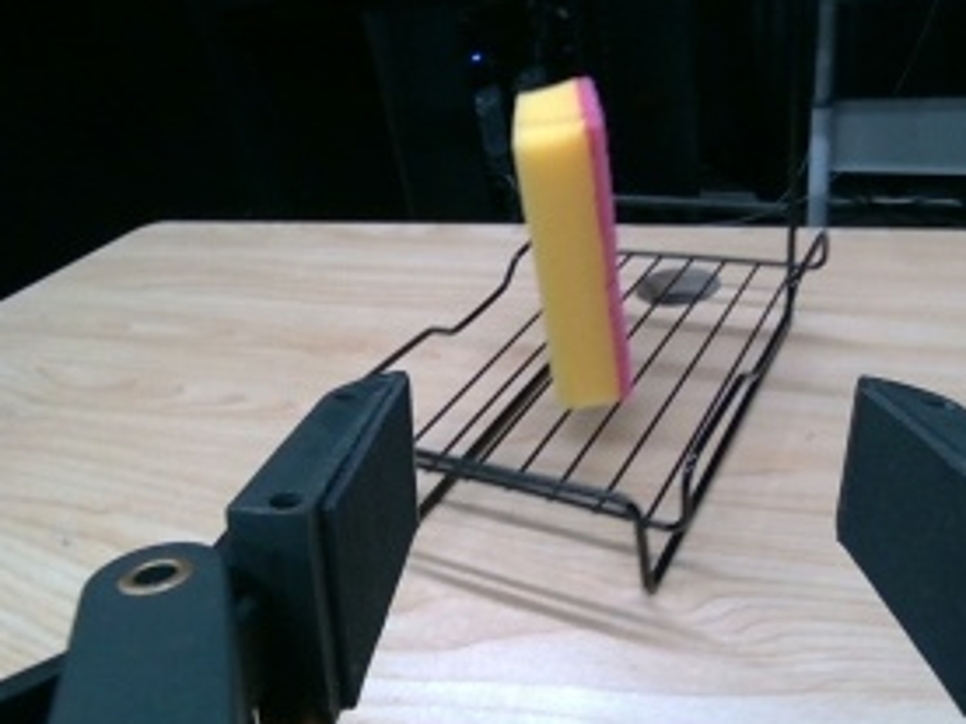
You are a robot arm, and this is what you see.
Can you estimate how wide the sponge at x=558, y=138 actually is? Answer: approx. 28 millimeters
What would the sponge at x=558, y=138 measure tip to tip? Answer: approx. 121 millimeters
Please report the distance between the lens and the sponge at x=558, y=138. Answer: approx. 246 millimeters
